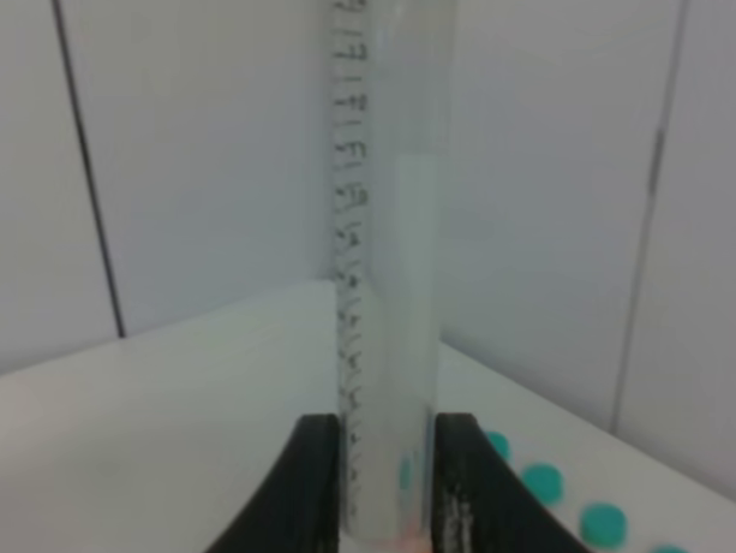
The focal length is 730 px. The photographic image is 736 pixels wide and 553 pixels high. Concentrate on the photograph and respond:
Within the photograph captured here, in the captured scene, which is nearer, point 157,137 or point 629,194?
point 629,194

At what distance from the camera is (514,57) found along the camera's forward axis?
0.612 m

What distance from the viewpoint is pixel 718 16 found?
466 millimetres

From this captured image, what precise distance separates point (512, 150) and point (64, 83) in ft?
1.313

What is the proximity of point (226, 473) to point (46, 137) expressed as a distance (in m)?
0.343

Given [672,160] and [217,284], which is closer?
[672,160]

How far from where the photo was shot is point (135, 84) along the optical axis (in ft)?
2.255

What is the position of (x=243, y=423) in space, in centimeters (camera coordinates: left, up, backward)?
(10.8, -12.7, -63.1)

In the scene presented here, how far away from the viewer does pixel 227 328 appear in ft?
2.597

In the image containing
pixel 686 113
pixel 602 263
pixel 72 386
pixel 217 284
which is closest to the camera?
pixel 686 113

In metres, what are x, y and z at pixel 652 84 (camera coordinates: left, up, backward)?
(-0.197, 0.133, -0.514)

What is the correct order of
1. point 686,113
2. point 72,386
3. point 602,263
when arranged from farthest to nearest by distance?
point 72,386 → point 602,263 → point 686,113

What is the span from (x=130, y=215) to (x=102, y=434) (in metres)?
0.227

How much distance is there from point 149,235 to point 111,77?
16.2 centimetres

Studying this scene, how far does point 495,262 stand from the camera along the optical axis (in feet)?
2.275

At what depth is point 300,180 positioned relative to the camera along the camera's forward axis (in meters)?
0.843

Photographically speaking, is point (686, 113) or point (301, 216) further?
point (301, 216)

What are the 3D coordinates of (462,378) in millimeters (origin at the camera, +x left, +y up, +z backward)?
(-91, -97, -702)

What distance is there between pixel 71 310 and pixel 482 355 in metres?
0.416

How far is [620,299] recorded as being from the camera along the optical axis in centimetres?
58.2

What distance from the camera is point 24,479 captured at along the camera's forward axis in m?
0.566

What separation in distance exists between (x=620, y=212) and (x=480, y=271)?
0.179m

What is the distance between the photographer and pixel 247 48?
0.741 metres
